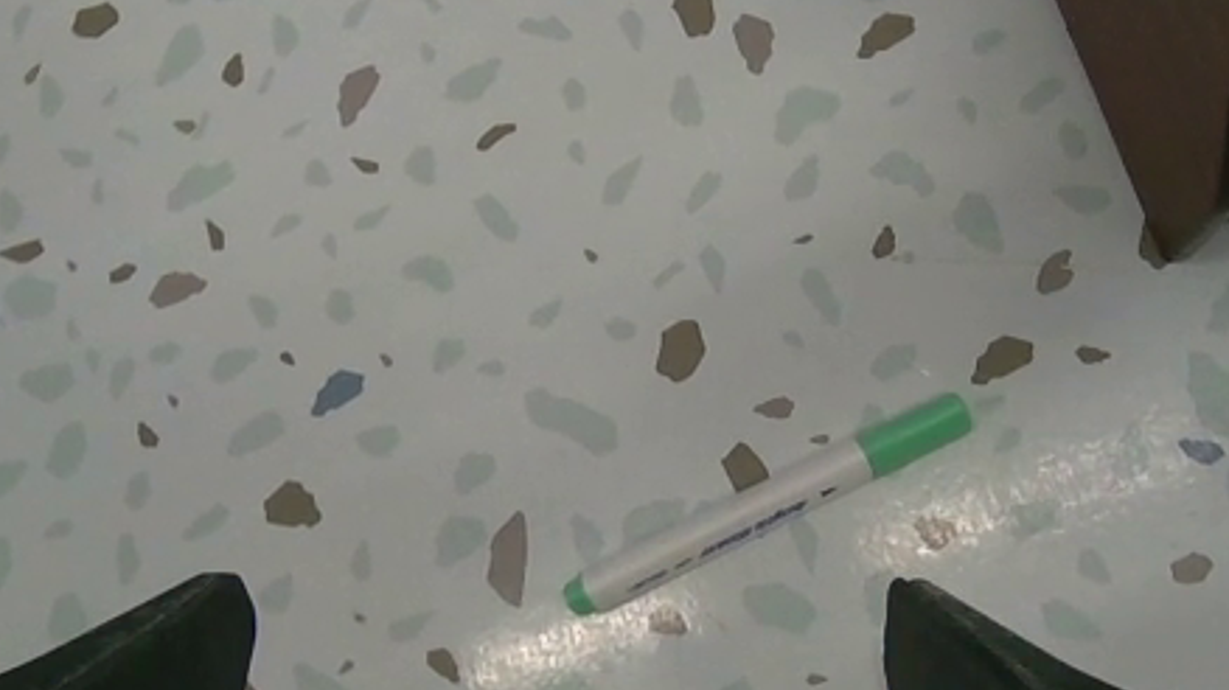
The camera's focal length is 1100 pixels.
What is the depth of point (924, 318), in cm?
31.3
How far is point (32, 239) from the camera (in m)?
0.38
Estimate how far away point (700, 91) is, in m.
0.34
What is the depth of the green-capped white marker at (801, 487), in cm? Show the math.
Real span ≈ 12.3 cm
Edges: (568, 600), (967, 408)
Span in the image = √((967 − 568)² + (600 − 408)²) = 443 px
Distance from the camera = focal length × real span / span in the image = 1100 × 12.3 / 443 = 30.5 cm
